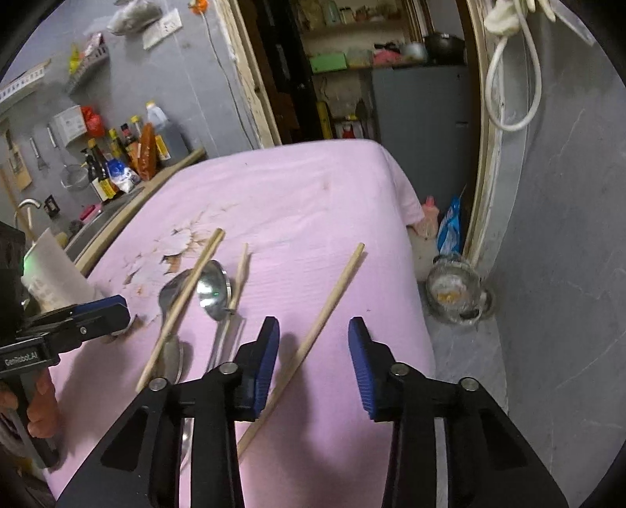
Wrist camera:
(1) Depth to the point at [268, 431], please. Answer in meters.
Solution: about 0.102 m
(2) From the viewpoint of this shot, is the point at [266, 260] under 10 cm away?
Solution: no
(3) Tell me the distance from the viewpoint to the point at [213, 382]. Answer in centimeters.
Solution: about 6.9 cm
